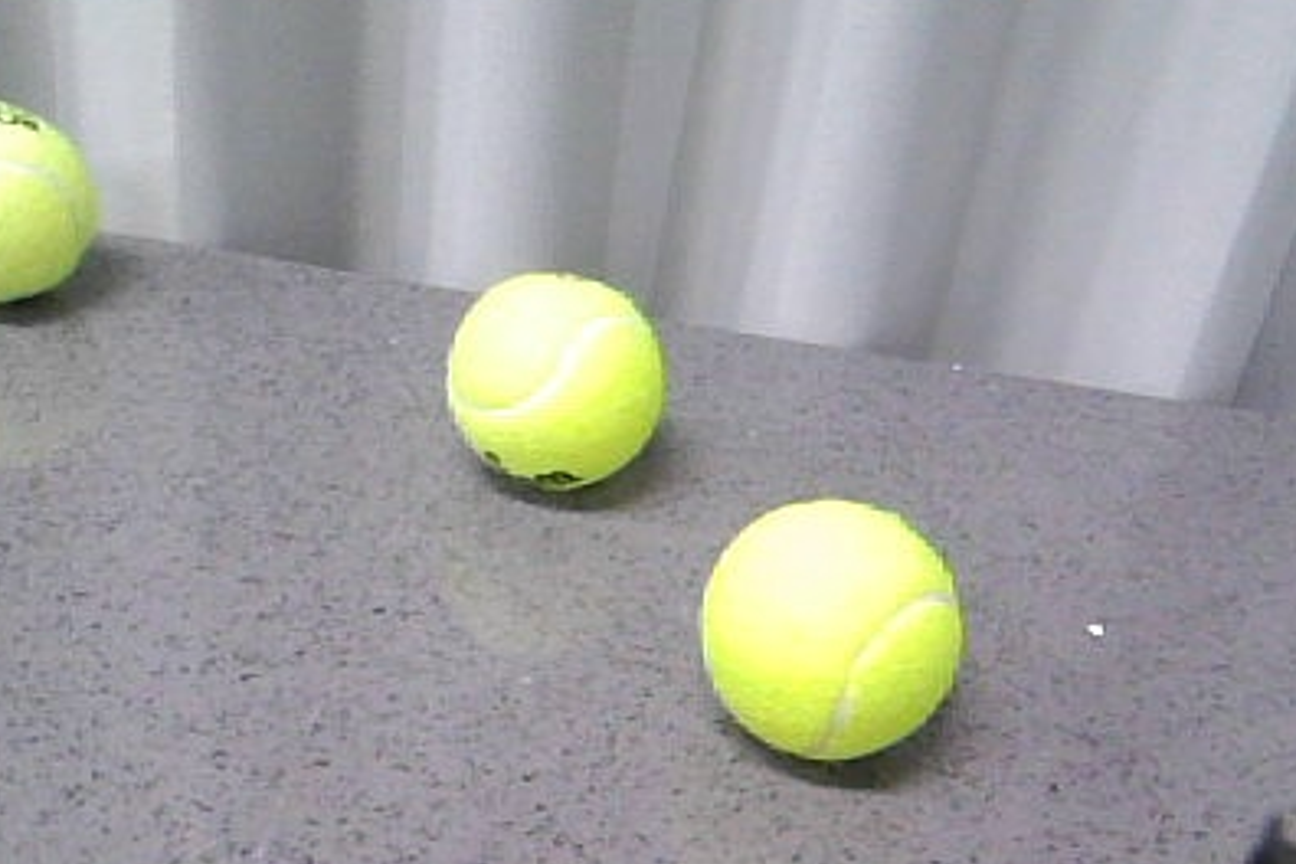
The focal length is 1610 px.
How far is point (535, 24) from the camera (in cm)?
57.2
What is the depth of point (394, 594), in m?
0.455
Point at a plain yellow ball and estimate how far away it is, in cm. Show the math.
Location: (829, 603)
Edge pixels: (702, 631), (963, 631)
Size in the image = 963 − 702 = 261 px
True size ≈ 6.6 cm
Distance = focal length × true size ÷ size in the image = 1610 × 6.6 ÷ 261 = 40.7 cm
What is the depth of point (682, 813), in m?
0.399
